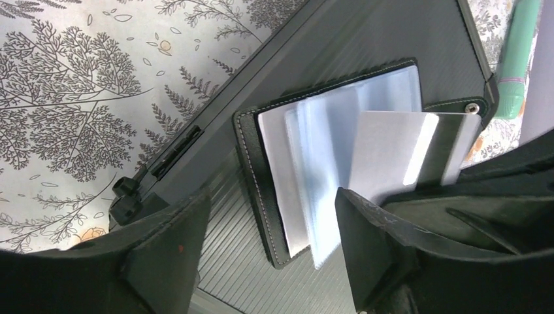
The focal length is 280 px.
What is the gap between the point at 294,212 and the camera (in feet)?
0.560

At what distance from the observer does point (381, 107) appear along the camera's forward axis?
193mm

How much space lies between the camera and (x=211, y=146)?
0.154 m

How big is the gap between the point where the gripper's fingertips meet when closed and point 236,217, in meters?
0.029

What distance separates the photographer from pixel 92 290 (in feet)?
0.178

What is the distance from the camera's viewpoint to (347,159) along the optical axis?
18.3 cm

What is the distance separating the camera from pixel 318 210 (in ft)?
0.569

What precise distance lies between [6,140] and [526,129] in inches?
34.07

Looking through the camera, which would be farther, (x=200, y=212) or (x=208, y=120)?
(x=208, y=120)

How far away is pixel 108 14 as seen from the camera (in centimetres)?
19.3

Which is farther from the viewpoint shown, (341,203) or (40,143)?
(40,143)

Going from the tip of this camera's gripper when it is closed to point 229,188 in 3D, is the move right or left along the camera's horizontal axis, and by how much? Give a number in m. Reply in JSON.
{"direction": "left", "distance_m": 0.025}

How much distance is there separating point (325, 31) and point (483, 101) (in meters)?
0.198

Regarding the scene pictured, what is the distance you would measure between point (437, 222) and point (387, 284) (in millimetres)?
92

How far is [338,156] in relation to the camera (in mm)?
178

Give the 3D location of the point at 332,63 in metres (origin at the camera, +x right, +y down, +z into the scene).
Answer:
(0.035, -0.062, 0.180)

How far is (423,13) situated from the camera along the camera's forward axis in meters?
0.215

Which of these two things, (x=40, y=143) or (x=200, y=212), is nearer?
(x=200, y=212)

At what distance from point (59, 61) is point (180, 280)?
0.576 ft

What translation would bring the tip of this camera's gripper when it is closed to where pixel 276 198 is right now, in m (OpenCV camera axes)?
(0.001, 0.004, 0.014)

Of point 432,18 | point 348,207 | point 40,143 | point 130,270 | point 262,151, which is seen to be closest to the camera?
point 130,270

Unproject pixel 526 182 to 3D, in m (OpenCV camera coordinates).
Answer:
(0.117, 0.011, 0.132)

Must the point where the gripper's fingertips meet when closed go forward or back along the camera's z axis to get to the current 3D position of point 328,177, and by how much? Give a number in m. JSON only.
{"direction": "forward", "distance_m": 0.027}

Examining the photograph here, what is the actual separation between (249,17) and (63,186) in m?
0.198

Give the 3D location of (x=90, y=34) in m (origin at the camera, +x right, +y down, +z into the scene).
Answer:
(-0.129, -0.086, 0.190)

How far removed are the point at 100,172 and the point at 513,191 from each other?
0.257 metres

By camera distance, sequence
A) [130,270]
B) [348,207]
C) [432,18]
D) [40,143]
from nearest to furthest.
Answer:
1. [130,270]
2. [348,207]
3. [40,143]
4. [432,18]
